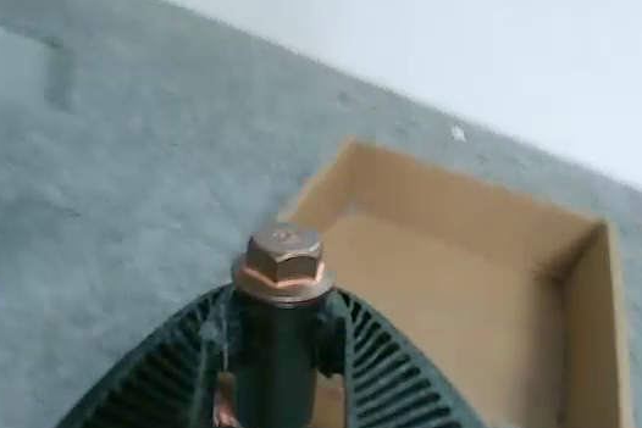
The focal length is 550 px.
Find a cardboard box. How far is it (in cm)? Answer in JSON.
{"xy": [499, 281], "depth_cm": 31.4}
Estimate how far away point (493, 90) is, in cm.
45.7
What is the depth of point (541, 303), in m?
0.303
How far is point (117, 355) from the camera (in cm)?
24.2
